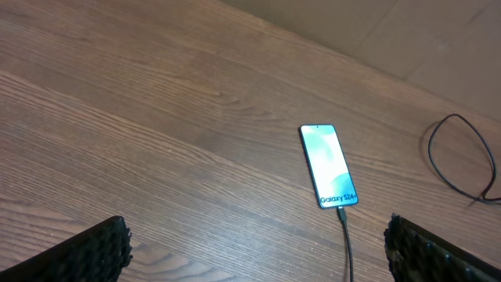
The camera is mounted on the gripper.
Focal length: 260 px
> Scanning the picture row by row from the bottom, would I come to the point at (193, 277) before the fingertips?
Yes
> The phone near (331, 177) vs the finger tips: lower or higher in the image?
Higher
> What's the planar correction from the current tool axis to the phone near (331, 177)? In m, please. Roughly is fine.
0.14 m to the right, 0.18 m down
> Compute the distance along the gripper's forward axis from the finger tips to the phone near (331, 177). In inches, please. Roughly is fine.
Around 12 in
